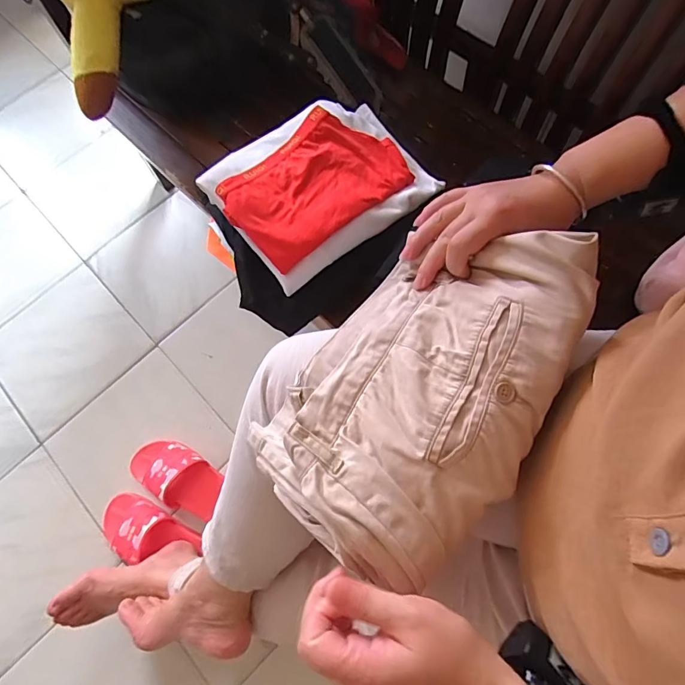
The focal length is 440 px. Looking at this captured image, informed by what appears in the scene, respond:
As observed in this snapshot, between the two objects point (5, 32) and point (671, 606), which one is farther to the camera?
point (5, 32)

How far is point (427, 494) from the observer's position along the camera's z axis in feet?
1.06

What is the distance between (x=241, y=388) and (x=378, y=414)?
0.62m

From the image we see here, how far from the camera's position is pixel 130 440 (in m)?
0.88

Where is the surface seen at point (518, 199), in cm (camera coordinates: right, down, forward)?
(14.6, -11.9, 36.7)

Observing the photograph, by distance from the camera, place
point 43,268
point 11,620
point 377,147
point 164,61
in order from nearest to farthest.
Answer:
point 377,147, point 164,61, point 11,620, point 43,268

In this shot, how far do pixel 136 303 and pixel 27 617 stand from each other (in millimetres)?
622

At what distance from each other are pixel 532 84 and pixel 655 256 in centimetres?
38.5

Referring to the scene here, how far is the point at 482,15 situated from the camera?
1.06m

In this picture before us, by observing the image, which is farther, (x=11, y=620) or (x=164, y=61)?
(x=11, y=620)

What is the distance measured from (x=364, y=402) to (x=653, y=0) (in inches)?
26.41

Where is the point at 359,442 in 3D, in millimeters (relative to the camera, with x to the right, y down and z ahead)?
(13, 79, 348)

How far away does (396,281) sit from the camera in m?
0.45

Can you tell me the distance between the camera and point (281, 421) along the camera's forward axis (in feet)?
1.37

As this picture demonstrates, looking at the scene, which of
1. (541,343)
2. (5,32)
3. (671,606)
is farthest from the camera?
(5,32)

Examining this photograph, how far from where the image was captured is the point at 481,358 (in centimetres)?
33.5

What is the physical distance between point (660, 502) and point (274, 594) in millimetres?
563

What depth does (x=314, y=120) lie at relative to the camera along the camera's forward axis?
0.57 m

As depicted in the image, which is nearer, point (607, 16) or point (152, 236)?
point (607, 16)

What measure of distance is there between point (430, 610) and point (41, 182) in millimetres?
1333

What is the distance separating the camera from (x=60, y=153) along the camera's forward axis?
1173mm

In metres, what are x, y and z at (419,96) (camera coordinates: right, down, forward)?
(0.138, -0.439, 0.790)

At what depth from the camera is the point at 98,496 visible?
0.86 meters
